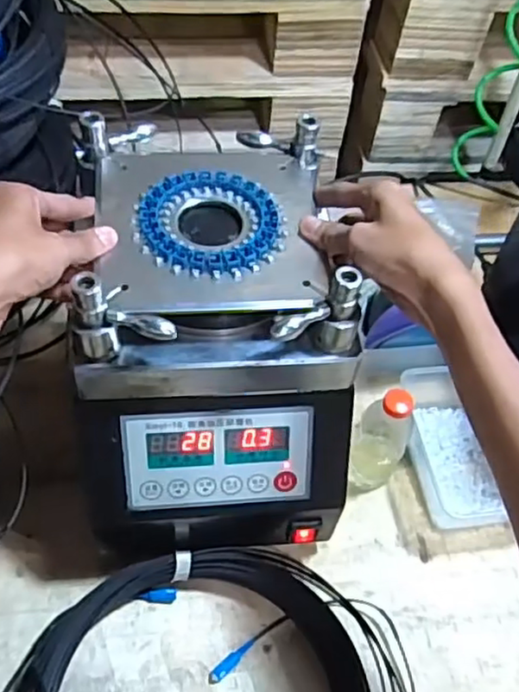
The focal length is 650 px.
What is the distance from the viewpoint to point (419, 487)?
2.232ft

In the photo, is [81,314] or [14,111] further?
[14,111]

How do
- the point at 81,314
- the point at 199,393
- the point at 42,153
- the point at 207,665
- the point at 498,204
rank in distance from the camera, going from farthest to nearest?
1. the point at 498,204
2. the point at 42,153
3. the point at 207,665
4. the point at 199,393
5. the point at 81,314

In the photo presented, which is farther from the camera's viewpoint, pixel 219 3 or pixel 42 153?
pixel 219 3

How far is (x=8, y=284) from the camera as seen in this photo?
387 millimetres

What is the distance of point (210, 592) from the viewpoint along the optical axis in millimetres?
598

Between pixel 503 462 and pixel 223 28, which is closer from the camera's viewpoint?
pixel 503 462

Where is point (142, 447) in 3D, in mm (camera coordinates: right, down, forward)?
(-93, 82, 508)

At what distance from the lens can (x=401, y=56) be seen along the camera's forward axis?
975 mm

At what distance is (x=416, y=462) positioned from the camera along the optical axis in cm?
68.8

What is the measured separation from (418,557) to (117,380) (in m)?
0.366

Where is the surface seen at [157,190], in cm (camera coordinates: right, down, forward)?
(-8.0, -11.9, 52.3)

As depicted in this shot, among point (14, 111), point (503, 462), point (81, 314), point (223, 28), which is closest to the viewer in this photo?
point (503, 462)

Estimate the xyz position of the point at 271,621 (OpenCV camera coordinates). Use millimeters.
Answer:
(11, 261, 585)

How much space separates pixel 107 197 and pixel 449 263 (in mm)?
268

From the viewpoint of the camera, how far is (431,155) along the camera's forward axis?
1.141 m

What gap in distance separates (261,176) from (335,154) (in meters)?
0.587

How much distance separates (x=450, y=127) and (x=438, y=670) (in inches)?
35.28

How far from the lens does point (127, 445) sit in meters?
0.505

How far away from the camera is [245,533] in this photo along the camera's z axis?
0.599m

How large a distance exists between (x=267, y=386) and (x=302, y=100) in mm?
681

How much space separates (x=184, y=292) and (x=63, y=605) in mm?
322

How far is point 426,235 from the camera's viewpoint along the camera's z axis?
43.9cm
